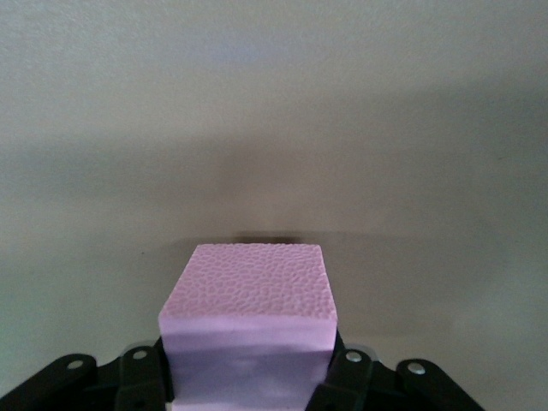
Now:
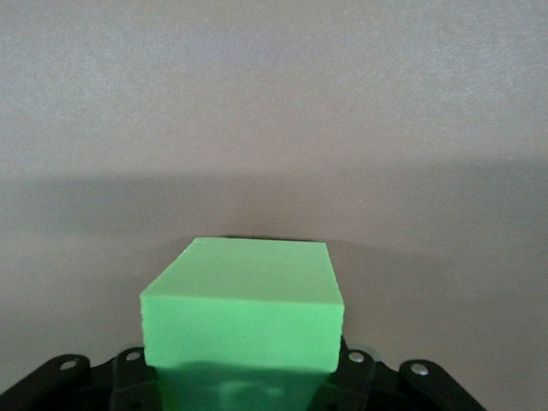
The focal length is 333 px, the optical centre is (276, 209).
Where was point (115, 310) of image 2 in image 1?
[32, 41]
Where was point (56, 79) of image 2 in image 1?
out of view
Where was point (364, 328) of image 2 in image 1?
[342, 17]
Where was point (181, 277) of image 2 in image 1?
moved
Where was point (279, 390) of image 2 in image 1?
moved
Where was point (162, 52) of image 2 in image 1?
out of view
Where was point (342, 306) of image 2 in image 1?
moved
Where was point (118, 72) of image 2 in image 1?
out of view
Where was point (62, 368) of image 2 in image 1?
on the gripper
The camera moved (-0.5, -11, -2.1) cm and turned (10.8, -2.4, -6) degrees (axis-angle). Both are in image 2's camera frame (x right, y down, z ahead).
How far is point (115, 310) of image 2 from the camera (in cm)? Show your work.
In image 1: (32, 41)
Lens distortion: small
Corrected for the turn = (32, 41) rotated by (-10.8, 2.4, 6) degrees = (84, 96)
Shift in y = 96 - 310 = -214 px
Pixels from centre = 96 - 209 = -113 px
Depth = (focal length · move down - pixels from centre · move ahead) / shift = (333 · (-11) - (-113) · (-2.1)) / (-214) = (-3663 - 237.3) / (-214) = -3900.3 / (-214) = 18.2 cm
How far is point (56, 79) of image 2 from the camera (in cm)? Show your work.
In image 1: out of view, so can't triangulate
Estimated depth ≈ 15.2 cm
